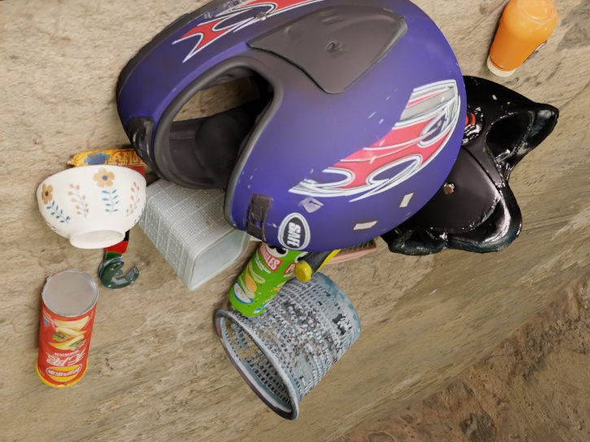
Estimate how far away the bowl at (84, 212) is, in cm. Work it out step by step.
Edge pixels: (36, 199), (146, 199)
Actual size parallel to the image plane ≈ 11.6 cm
Size in the image = 146 - 36 = 110 px
Focal length ≈ 750 px
Distance = focal length * actual size / size in the image = 750 * 11.6 / 110 = 79.1 cm
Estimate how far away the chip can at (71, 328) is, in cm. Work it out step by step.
Edge pixels: (72, 269), (57, 387)
Actual size parallel to the image plane ≈ 16.0 cm
Size in the image = sqrt((72 - 57)^2 + (387 - 269)^2) = 119 px
Distance = focal length * actual size / size in the image = 750 * 16.0 / 119 = 100.8 cm
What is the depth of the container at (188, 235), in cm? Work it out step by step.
Edge pixels: (159, 180), (227, 268)
Actual size parallel to the image plane ≈ 13.1 cm
Size in the image = sqrt((227 - 159)^2 + (268 - 180)^2) = 111 px
Distance = focal length * actual size / size in the image = 750 * 13.1 / 111 = 88.5 cm
